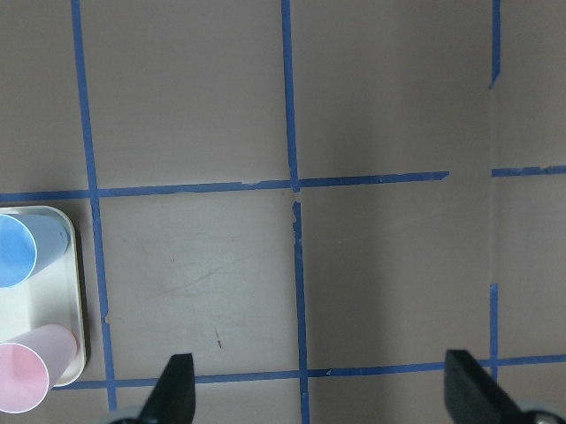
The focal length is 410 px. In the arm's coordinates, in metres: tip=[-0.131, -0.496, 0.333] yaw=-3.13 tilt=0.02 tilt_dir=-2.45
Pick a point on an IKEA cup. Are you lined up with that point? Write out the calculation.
IKEA cup: pixel (34, 240)
Spot straight below the gripper: (292, 234)
Offset right in the picture ≈ -0.261 m
Offset up in the picture ≈ 0.009 m
Picture right, in the arm's axes = (cos(yaw), sin(yaw)) = (cos(-3.13), sin(-3.13)) = (-1.000, -0.012)
Picture up, in the arm's axes = (-sin(yaw), cos(yaw)) = (0.012, -1.000)
Move = offset right × picture right + offset up × picture up = -0.261 × (-1.000, -0.012) + 0.009 × (0.012, -1.000) = (0.261, -0.006) m
Target = tip + move = (-0.131, -0.496) + (0.261, -0.006) = (0.130, -0.502) m
Length of the move = √(0.261² + (-0.006)²) = 0.261 m
Lined up (within 0.02 m)? 0.261 ≥ 0.02, so no
